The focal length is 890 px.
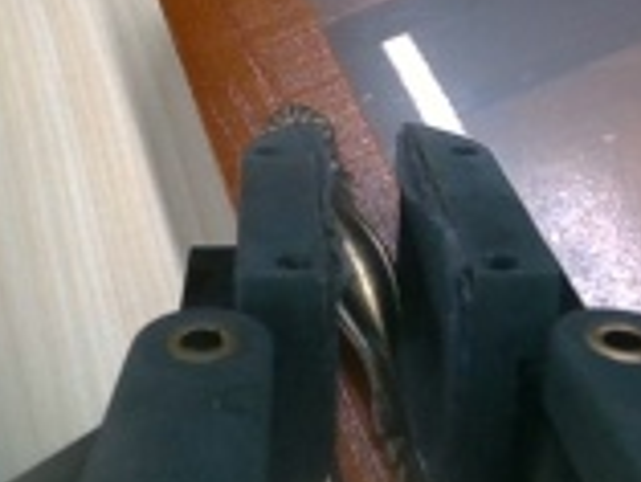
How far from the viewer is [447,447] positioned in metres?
0.085

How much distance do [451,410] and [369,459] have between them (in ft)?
0.055

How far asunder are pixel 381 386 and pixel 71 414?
11.3 cm

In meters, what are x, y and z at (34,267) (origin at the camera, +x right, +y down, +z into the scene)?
(-0.067, 0.006, 0.208)

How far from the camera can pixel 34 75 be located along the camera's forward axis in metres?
0.232

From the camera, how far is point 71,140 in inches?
8.71

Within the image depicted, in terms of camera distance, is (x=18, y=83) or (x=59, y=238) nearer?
(x=59, y=238)

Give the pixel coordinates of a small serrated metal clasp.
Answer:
(357,287)

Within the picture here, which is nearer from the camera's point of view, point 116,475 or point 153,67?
point 116,475

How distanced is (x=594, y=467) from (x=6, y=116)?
19.8 centimetres

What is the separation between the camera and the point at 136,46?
230mm

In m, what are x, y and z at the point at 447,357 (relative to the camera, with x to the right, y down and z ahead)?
(0.011, 0.010, 0.082)

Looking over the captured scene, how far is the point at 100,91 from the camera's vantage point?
0.741 feet

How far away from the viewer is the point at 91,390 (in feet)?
0.632

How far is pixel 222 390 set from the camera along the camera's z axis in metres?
0.065

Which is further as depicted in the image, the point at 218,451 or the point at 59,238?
the point at 59,238

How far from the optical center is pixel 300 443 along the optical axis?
8.4 centimetres

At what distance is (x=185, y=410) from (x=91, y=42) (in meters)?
0.190
